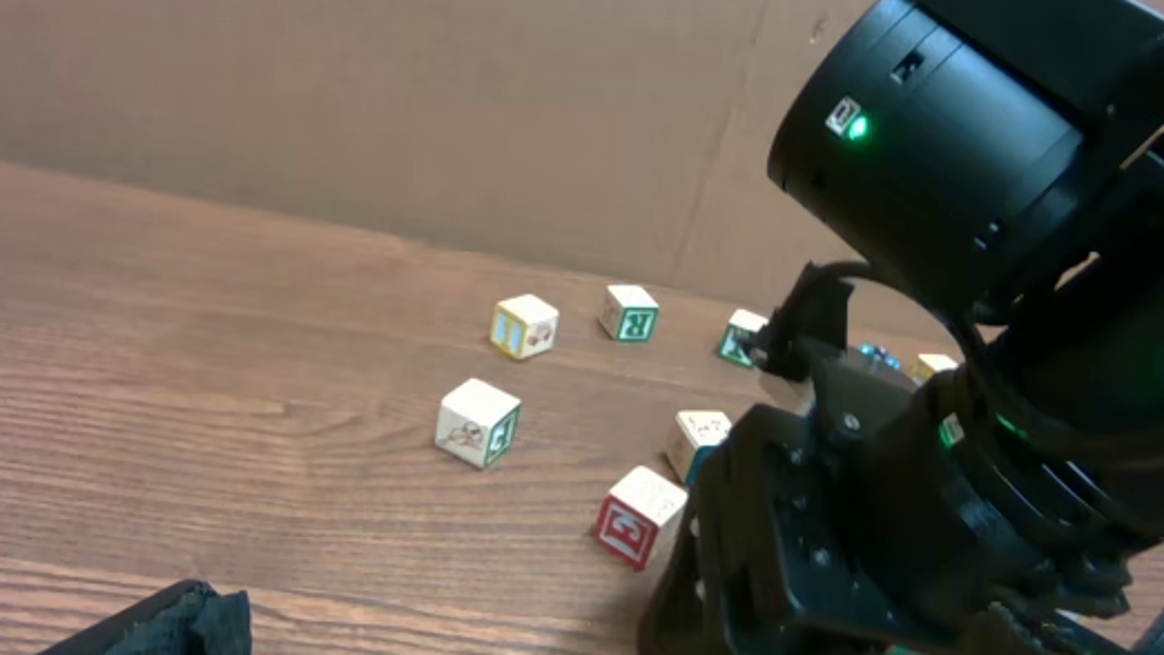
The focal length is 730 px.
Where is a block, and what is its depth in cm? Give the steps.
Pixel: (476, 431)
Edges: (460, 458), (493, 387)
Size in pixels = sqrt((493 - 460)**2 + (458 - 387)**2) = 78 px
Real size ~ 4.0 cm
Depth = focal length * real size / size in pixels = 730 * 4.0 / 78 = 37.4 cm
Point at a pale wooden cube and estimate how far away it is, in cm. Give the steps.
Pixel: (525, 319)
Edges: (491, 326), (556, 326)
Size in pixels = 556 - 491 = 65 px
Real size ~ 4.2 cm
Depth = focal length * real size / size in pixels = 730 * 4.2 / 65 = 47.2 cm
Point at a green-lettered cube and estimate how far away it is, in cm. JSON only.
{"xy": [629, 310], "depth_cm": 51.3}
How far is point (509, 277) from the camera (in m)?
0.58
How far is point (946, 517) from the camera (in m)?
0.17
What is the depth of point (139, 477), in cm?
31.5
